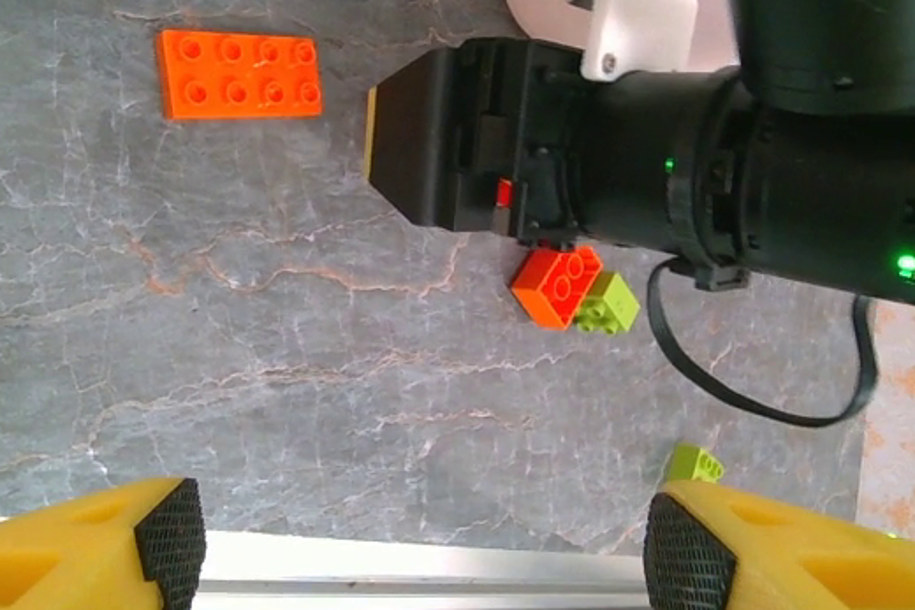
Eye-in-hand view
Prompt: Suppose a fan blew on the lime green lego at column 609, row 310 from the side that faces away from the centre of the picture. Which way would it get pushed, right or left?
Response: left

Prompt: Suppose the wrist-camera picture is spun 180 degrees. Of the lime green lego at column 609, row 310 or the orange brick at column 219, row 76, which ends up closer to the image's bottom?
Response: the orange brick

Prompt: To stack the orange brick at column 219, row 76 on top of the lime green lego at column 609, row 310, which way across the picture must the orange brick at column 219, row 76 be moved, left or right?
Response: right

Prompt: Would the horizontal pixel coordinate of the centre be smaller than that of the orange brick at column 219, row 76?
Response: no

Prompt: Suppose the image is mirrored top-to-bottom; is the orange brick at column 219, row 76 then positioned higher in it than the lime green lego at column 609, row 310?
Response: no

